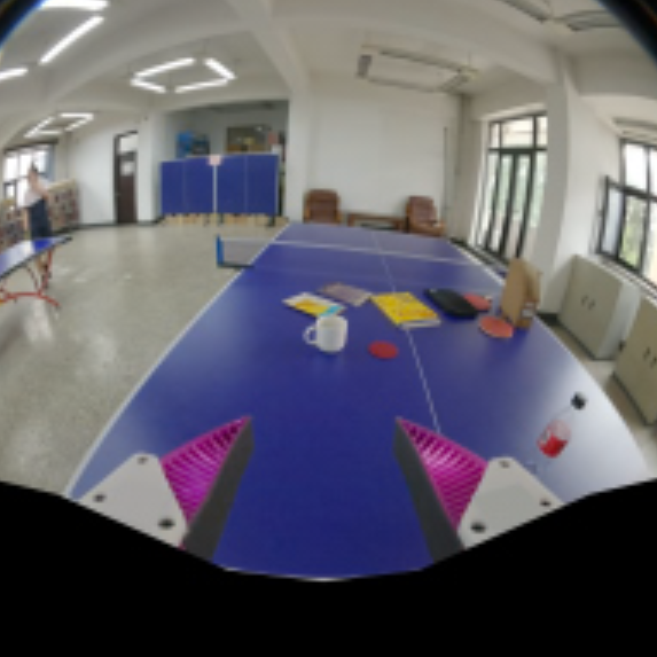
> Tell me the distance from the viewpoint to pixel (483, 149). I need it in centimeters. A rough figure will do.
481 centimeters.
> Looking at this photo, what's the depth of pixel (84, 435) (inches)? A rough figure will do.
49 inches.
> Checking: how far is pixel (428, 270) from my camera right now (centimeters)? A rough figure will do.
171 centimeters.
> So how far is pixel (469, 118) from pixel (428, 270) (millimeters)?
5889 millimeters.
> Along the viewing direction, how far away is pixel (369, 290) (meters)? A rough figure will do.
1.36 meters.
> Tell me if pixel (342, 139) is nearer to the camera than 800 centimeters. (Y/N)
Y.
